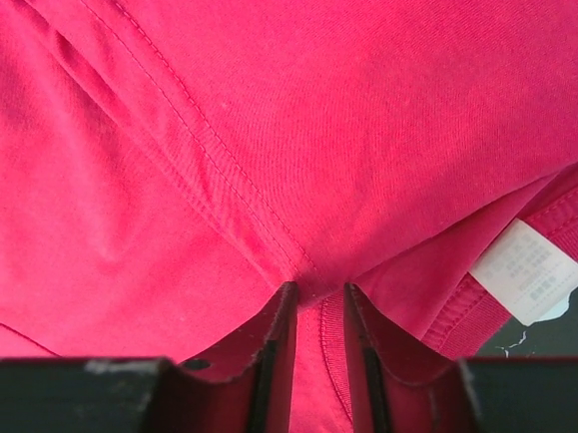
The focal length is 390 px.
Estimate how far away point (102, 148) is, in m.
0.14
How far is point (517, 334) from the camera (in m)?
0.16
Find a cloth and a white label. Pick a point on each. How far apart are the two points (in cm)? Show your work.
Cloth: pixel (201, 149), depth: about 13.6 cm
White label: pixel (529, 275), depth: about 13.6 cm
Offset in the image plane: about 12.3 cm
Depth offset = 13.6 - 13.6 = 0.0 cm
Distance = sqrt(offset in the image plane^2 + depth offset^2) = sqrt(12.3^2 + 0.0^2) = 12.3 cm
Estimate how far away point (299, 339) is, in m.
0.17
